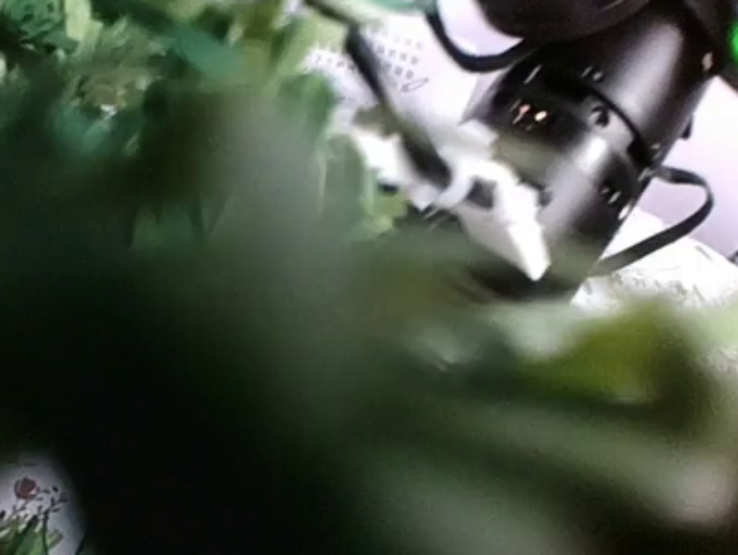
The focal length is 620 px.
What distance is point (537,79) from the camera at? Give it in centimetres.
about 16.6cm
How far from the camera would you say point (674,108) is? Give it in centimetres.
about 16.6cm
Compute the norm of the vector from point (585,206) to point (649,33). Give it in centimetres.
about 5.7cm
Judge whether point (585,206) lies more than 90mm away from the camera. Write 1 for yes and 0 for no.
1
